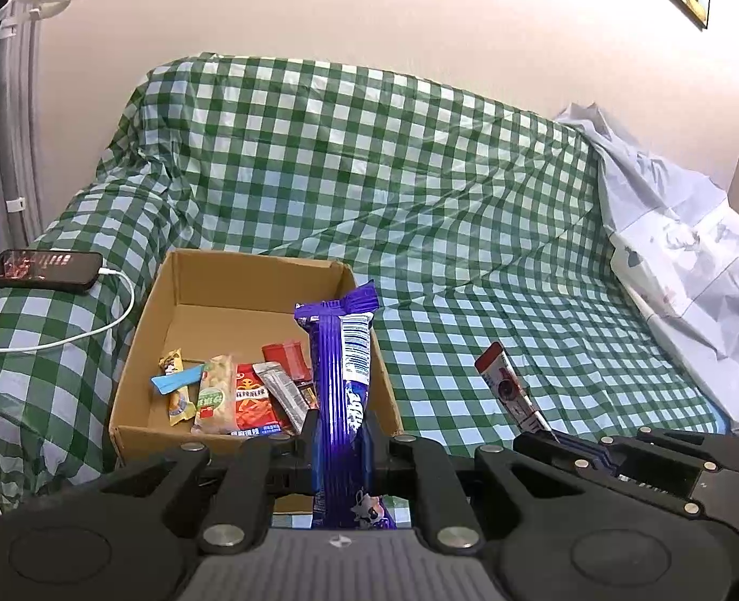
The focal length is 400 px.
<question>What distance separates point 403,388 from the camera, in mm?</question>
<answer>Estimated at 600 mm.</answer>
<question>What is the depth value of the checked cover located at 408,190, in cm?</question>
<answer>Close to 87.2 cm.</answer>
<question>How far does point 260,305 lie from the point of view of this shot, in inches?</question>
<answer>I'd estimate 24.6 in.</answer>
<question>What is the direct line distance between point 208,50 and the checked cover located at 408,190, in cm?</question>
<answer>Best guess: 59.8 cm.</answer>
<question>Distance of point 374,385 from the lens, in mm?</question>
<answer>Close to 447 mm.</answer>
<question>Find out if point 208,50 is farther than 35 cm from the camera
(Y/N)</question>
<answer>Y.</answer>
